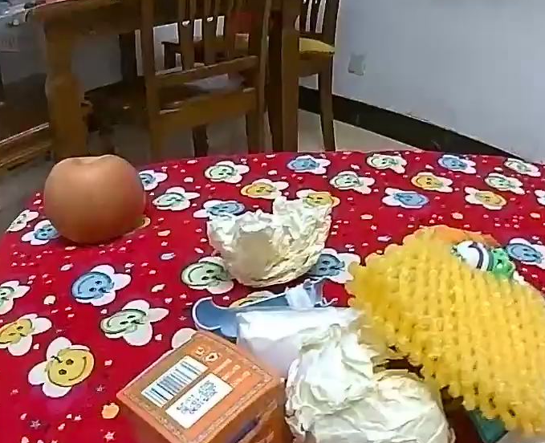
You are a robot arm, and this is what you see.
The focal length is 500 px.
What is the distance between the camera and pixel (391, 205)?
37.8 cm from the camera.
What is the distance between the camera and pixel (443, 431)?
15.4 cm from the camera.
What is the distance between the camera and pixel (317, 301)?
25.9 cm from the camera.
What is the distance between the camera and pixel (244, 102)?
136.2 cm from the camera.
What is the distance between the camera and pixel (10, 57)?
200.4 cm from the camera.
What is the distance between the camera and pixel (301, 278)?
29.5 cm from the camera.
